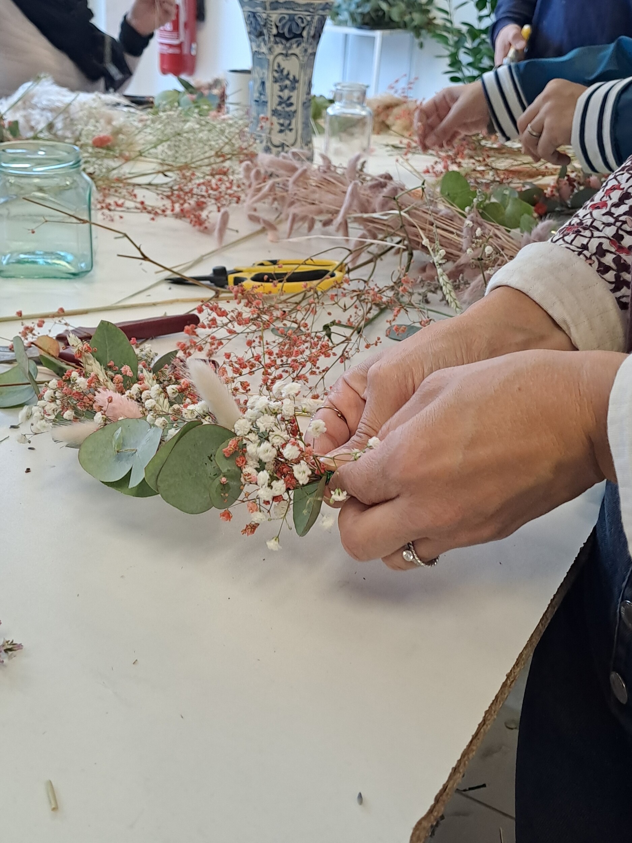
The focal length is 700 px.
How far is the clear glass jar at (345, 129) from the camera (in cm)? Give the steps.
Opposite edges: (348, 82), (346, 165)
True size ≈ 17.5 cm
Apparent size = √((348 - 346)² + (165 - 82)²) = 83 px
Depth = focal length · true size / apparent size = 700 · 17.5 / 83 = 147.6 cm
